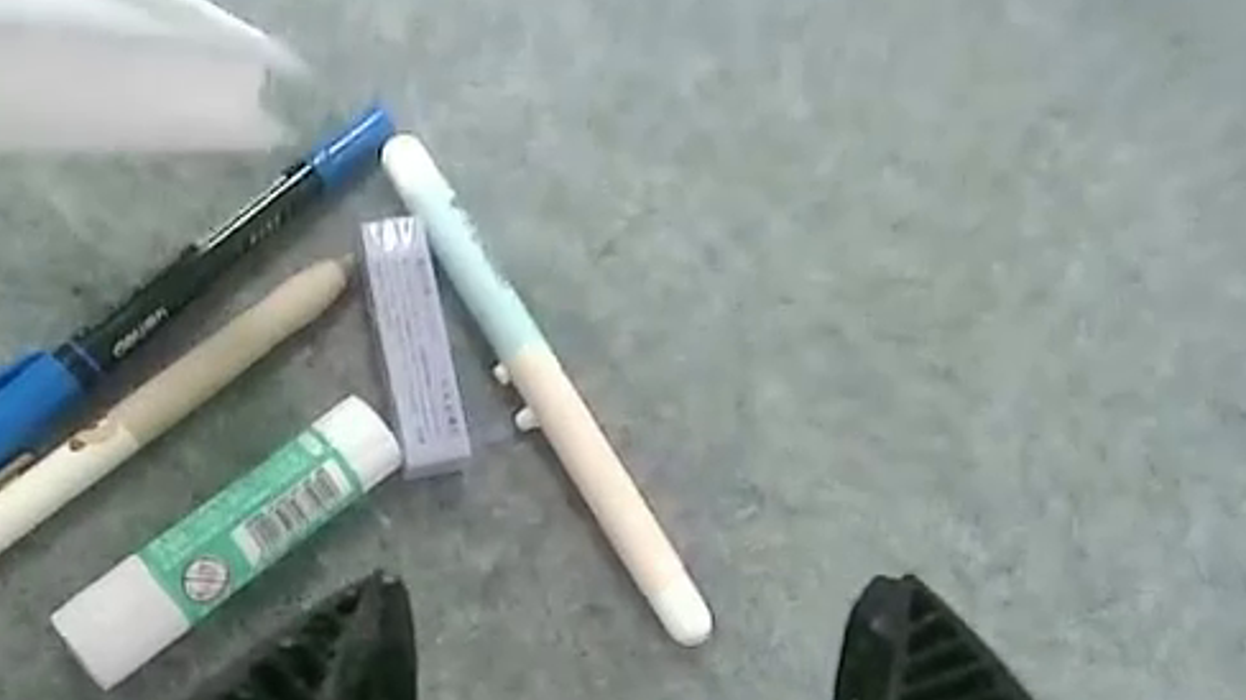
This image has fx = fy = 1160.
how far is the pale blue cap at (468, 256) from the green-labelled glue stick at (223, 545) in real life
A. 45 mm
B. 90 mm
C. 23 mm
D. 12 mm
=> B
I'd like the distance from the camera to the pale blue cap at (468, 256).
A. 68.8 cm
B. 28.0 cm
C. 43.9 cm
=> B
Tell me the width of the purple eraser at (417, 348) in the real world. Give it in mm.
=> 16 mm
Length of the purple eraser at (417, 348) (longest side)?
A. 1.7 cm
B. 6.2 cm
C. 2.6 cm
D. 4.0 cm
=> B
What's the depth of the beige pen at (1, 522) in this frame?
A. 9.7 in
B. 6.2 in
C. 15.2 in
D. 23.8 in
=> A
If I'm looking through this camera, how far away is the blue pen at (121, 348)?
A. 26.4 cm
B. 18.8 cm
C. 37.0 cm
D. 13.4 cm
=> A
